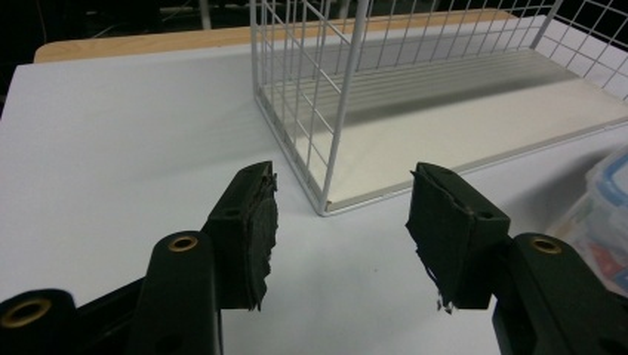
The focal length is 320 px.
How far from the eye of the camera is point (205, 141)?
27.3 cm

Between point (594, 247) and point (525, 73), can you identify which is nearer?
point (594, 247)

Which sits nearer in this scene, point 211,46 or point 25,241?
point 25,241

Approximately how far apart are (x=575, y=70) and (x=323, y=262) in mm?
455

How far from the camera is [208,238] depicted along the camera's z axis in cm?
7.3

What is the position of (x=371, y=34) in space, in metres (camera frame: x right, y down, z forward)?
(0.078, -0.198, 0.442)

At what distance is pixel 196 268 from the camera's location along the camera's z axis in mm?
64

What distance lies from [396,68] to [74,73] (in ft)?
1.108

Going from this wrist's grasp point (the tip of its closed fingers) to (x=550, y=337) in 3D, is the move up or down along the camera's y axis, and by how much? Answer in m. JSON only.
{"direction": "down", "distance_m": 0.024}

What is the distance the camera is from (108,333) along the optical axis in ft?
0.205

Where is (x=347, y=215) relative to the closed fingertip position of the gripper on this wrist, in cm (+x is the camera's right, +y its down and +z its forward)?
(1.4, 2.5, 12.1)

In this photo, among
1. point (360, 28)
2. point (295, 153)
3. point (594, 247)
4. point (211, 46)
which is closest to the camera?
point (360, 28)

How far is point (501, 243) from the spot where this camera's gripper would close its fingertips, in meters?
0.052

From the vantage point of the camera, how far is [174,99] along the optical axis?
12.12 inches

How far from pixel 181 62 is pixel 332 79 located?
0.169 meters

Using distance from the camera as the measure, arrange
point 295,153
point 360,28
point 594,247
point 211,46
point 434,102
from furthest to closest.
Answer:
point 211,46 → point 434,102 → point 295,153 → point 594,247 → point 360,28

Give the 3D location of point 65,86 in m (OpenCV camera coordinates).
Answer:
(-0.239, -0.088, 0.306)

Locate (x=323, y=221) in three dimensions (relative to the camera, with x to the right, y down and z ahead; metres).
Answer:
(0.007, 0.031, 0.228)

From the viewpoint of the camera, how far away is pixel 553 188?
0.883 ft

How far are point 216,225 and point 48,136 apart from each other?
0.272 meters

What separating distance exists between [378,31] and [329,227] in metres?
0.345

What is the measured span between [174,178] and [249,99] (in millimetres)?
117

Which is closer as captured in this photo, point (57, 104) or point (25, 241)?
point (25, 241)

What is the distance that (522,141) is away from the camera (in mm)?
294

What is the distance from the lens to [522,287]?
6.4 cm

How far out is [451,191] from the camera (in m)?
0.085

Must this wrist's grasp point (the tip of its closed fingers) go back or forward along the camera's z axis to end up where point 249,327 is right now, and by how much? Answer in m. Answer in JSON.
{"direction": "forward", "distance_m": 0.063}
